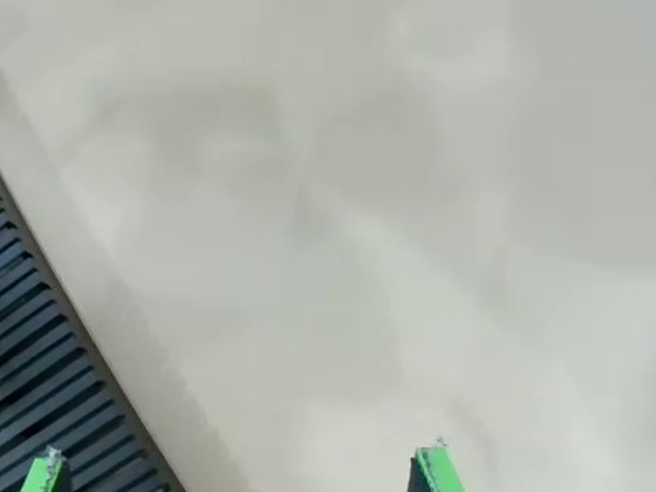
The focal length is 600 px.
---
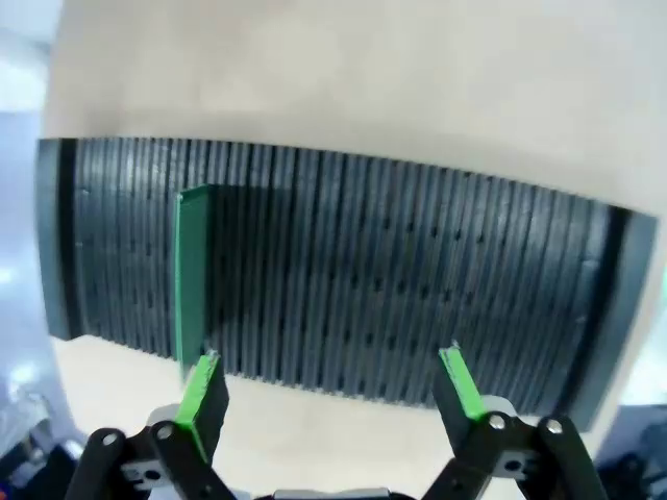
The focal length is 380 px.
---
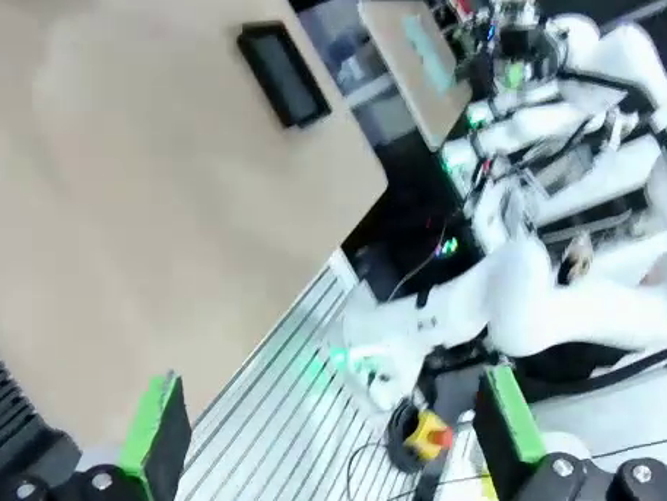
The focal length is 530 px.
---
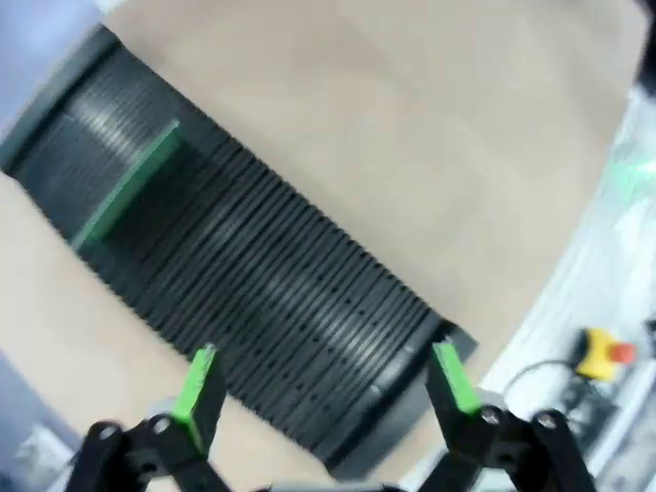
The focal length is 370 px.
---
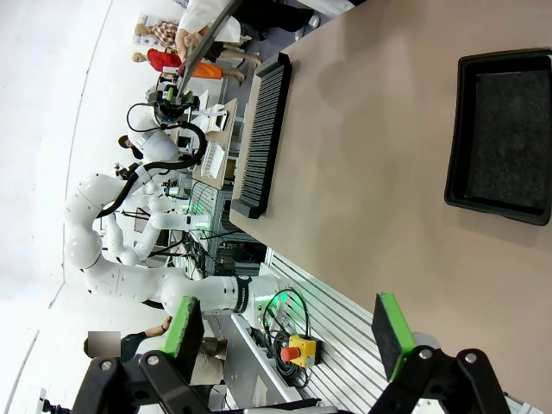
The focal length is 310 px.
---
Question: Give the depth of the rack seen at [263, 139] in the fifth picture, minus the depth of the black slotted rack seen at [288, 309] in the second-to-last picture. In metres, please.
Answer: 0.575

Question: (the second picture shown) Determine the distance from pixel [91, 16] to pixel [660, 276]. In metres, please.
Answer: 0.575

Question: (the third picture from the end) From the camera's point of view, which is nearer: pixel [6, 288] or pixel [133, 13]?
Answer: pixel [6, 288]

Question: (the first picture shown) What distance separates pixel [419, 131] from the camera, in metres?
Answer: 0.271

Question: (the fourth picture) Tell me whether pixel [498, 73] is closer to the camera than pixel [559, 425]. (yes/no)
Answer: No.

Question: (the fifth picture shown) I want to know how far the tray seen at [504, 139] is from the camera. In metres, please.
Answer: 0.276

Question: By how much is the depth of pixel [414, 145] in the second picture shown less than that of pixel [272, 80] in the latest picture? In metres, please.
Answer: 0.619

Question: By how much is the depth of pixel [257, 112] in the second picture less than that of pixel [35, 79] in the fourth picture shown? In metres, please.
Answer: 0.583

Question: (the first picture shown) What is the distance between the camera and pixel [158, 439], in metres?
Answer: 0.236

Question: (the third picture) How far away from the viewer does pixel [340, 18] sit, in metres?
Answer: 2.411

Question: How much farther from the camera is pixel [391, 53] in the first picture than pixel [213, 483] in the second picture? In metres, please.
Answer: 0.201

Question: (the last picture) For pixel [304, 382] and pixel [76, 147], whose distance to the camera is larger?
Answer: pixel [76, 147]

